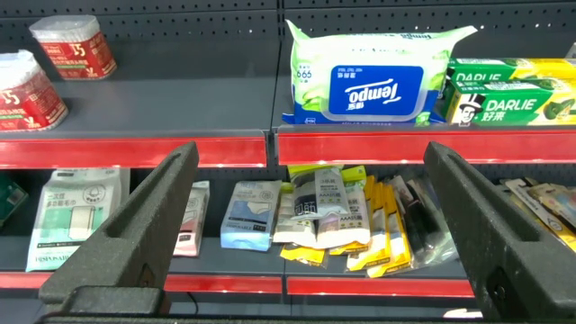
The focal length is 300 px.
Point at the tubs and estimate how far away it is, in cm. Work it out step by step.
Pixel: (72, 45)
Opposite edges: (49, 58), (103, 35)
Size in pixels = √((103 − 49)² + (58 − 35)²) = 59 px
True size ≈ 8.7 cm
Distance from the camera = focal length × true size / size in pixels = 300 × 8.7 / 59 = 44.2 cm
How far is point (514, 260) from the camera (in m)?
0.07
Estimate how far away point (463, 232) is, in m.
0.10
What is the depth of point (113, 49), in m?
0.56
